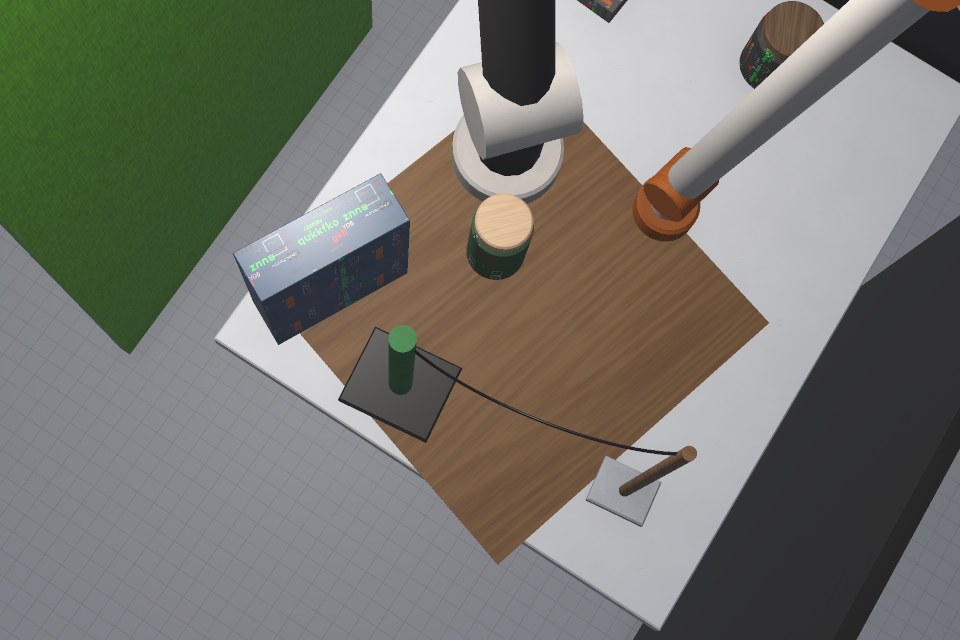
Could you figure out which of the point at <288, 207> and the jar @ <499, 236> is farther away?
a: the jar @ <499, 236>
b: the point at <288, 207>
b
Which is farther from the spot the photo was taken from, the box @ <327, 258> or the point at <534, 259>?
a: the point at <534, 259>
b: the box @ <327, 258>
a
Of the point at <510, 41> and the point at <759, 67>, which lies nearer to the camera?
a: the point at <510, 41>
b: the point at <759, 67>
a
Say the depth of the point at <356, 265>.
a: 193 centimetres
b: 128 centimetres
b
Say the depth of the point at <204, 138>.
a: 558 centimetres
b: 197 centimetres
c: 332 centimetres
b
